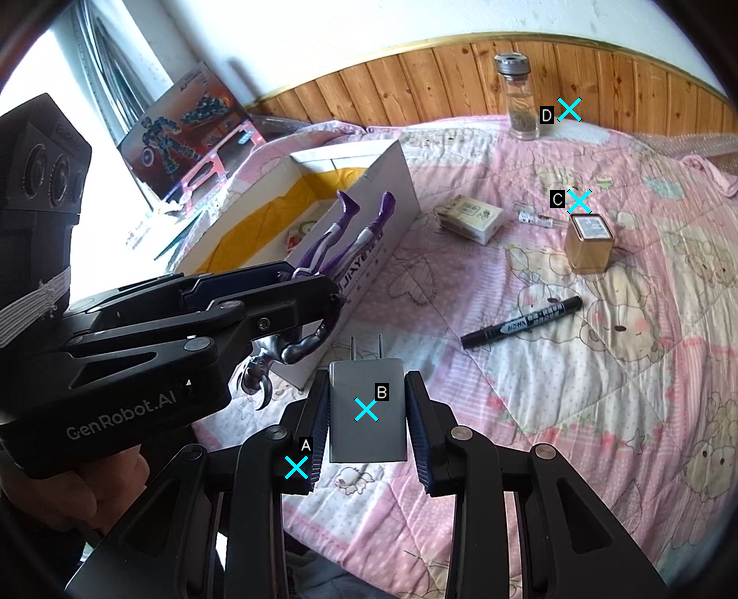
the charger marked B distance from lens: 0.106 metres
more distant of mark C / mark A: mark C
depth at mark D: 0.386 metres
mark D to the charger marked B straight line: 0.708 metres
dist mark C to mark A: 0.451 metres
